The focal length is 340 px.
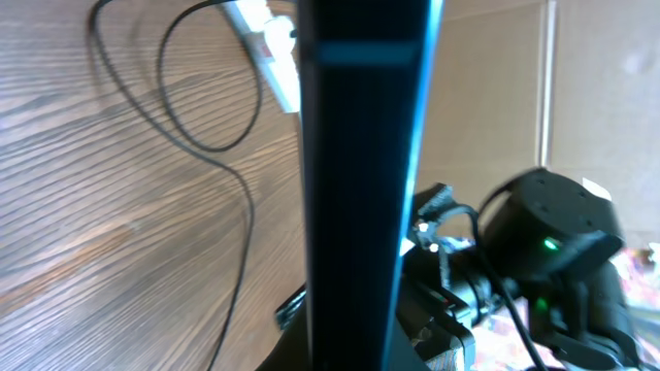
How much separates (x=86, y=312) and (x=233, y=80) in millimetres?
327

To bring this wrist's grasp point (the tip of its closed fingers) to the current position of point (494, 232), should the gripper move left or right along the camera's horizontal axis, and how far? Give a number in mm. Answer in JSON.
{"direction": "right", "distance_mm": 121}

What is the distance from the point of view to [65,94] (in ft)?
0.946

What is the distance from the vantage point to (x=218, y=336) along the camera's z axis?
44.7cm

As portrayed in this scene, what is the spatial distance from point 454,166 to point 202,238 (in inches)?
28.64

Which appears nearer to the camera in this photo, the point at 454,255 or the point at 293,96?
the point at 454,255

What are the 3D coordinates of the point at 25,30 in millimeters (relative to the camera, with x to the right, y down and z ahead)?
(-243, -124, 265)

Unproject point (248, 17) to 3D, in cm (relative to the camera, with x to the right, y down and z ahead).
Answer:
(-11.4, -23.2, 45.6)

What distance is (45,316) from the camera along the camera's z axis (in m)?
0.275

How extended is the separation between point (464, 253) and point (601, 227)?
9.0 centimetres

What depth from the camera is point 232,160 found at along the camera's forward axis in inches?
18.56

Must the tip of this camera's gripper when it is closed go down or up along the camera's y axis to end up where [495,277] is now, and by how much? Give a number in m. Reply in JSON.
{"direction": "down", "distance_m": 0.036}

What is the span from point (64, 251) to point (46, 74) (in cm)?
15.1

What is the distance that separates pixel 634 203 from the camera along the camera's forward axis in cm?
79.0

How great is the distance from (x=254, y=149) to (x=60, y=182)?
0.856ft

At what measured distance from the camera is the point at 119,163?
1.081ft

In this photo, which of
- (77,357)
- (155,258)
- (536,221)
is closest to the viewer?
(536,221)

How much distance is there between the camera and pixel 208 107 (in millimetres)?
433

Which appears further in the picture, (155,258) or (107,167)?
(155,258)

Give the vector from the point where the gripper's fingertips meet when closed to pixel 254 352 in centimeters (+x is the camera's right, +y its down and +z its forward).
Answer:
(-11.7, 22.3, 41.7)

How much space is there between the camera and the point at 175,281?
1.271ft

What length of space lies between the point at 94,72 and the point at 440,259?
34.5 cm

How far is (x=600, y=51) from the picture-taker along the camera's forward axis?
71.7cm

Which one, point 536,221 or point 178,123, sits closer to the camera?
point 536,221

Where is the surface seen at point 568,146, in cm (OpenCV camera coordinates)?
(57.5, -9.5, 80.2)

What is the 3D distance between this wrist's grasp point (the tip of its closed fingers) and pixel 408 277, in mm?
151

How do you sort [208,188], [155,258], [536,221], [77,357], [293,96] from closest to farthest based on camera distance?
[536,221] → [77,357] → [155,258] → [208,188] → [293,96]
